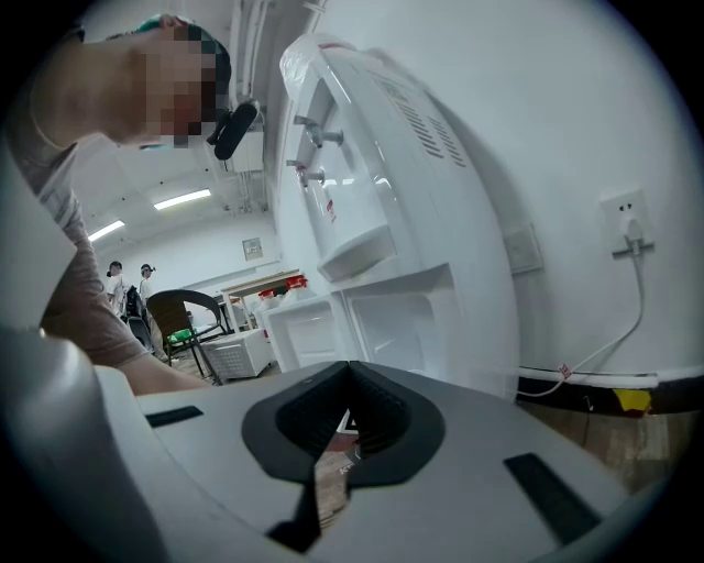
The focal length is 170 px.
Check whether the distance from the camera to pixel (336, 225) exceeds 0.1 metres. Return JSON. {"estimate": true}
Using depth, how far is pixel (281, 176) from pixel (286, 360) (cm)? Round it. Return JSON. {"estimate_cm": 254}
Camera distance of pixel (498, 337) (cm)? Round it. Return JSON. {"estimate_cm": 20}
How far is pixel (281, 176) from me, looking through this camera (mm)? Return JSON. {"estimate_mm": 2124}
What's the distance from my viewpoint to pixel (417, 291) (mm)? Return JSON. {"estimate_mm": 198}
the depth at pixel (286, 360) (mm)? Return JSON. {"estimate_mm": 513}
